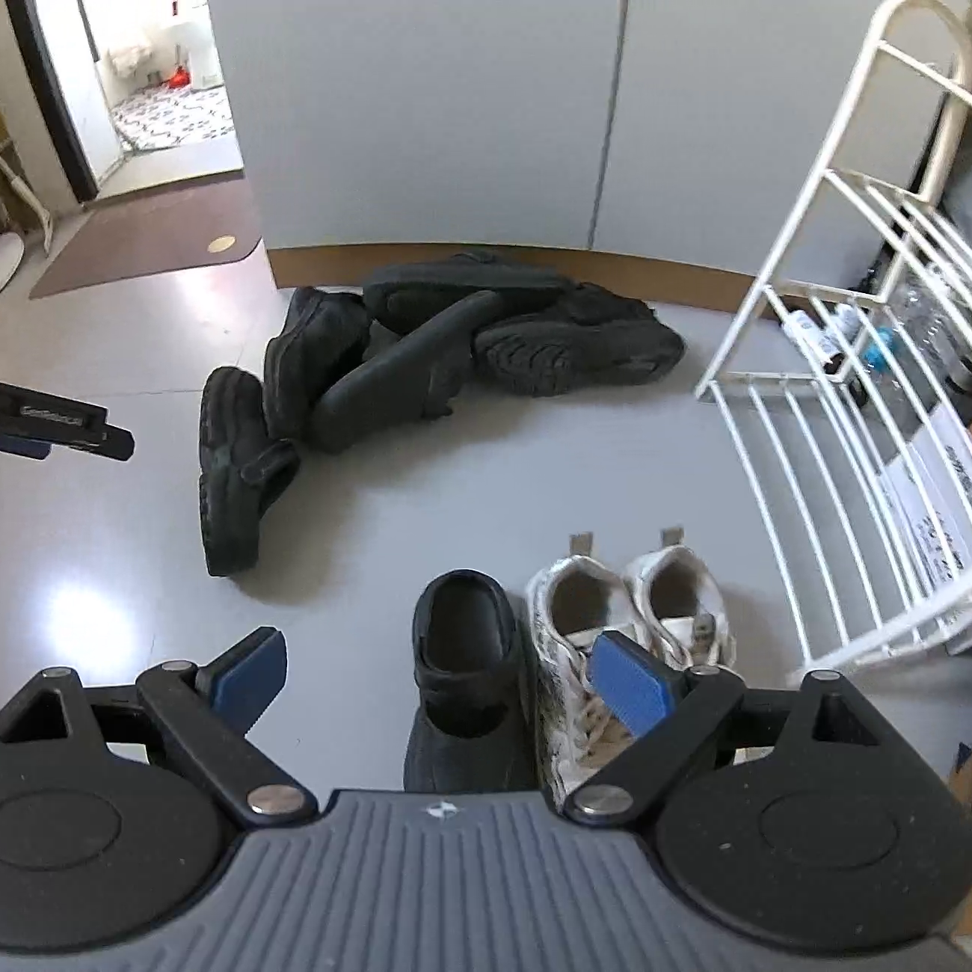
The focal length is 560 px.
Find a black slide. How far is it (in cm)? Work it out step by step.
Location: (410, 383)
Edges: (390, 347), (435, 416)
Size in pixels = sqrt((435 - 390)^2 + (416 - 347)^2) = 82 px
Real size ≈ 9.7 cm
Depth = focal length * real size / size in pixels = 560 * 9.7 / 82 = 66.2 cm
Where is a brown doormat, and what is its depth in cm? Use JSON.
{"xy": [202, 224], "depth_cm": 97.6}
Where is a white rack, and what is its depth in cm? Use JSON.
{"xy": [825, 463], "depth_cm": 64.9}
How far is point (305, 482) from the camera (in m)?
0.654
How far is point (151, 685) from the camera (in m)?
0.080
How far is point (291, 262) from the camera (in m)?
0.786
